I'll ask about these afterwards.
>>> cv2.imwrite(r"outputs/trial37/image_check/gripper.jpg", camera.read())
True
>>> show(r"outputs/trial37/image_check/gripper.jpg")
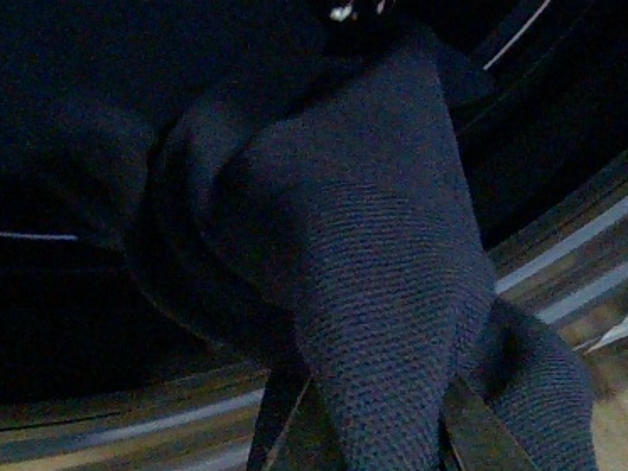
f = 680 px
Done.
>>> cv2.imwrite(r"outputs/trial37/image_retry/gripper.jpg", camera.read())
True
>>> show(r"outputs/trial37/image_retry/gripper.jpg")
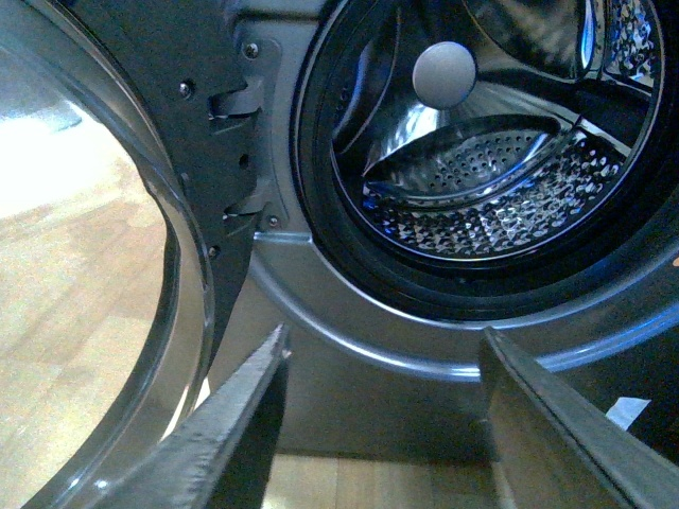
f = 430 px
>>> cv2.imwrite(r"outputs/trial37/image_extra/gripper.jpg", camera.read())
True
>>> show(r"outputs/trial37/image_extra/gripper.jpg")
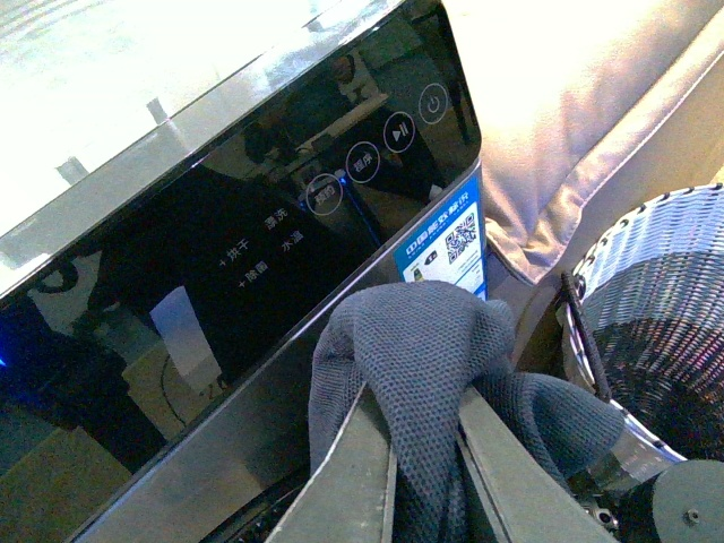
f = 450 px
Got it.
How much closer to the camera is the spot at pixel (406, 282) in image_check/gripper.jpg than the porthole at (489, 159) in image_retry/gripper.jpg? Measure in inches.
29.0 inches.
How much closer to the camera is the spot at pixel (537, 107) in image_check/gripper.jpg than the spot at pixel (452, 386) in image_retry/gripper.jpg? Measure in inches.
6.9 inches.
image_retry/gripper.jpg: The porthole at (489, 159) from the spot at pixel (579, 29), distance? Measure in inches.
9.7 inches.
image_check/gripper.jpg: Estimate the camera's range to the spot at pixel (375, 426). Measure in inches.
2.7 inches.
